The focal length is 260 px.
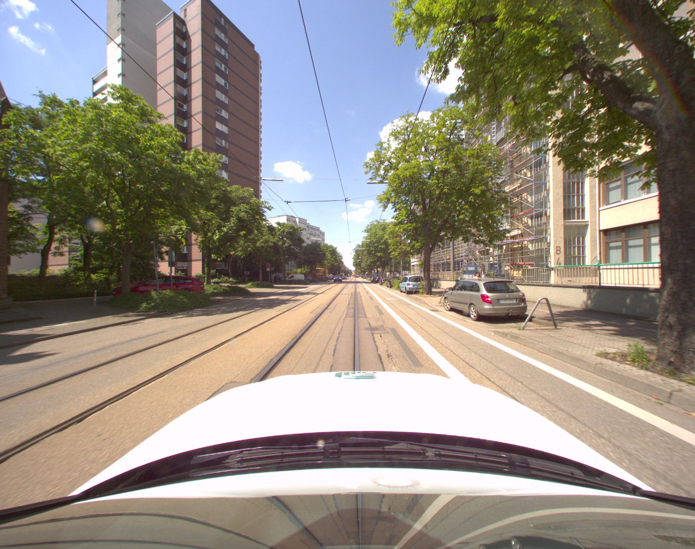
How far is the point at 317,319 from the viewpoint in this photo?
9364mm

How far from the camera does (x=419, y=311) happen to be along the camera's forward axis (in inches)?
442

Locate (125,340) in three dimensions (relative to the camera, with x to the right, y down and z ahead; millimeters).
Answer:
(-5554, 1623, 6361)

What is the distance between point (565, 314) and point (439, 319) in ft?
14.7

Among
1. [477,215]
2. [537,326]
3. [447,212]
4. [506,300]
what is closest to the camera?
[537,326]

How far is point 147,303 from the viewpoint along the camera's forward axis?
1213cm

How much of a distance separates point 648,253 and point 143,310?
2844 cm

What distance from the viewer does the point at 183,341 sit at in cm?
622

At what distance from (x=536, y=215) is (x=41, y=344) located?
91.2 feet

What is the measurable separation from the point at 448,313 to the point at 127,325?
40.1 ft

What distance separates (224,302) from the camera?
1662cm

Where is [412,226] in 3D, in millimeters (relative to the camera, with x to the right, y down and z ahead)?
(4287, -3293, 18516)

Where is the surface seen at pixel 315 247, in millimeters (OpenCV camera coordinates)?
(-9979, -6718, 69669)

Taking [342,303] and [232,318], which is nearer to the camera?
[232,318]

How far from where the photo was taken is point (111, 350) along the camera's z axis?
5463 mm

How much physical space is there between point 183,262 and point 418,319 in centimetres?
4845

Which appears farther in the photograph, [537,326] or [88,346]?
[537,326]

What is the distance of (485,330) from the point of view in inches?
300

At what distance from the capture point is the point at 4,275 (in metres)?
11.1

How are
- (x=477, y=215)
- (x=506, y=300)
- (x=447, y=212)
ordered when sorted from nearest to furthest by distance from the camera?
(x=506, y=300) < (x=477, y=215) < (x=447, y=212)

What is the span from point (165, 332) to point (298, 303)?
773cm

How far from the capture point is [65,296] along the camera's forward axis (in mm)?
15467

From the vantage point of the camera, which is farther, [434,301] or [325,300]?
[325,300]
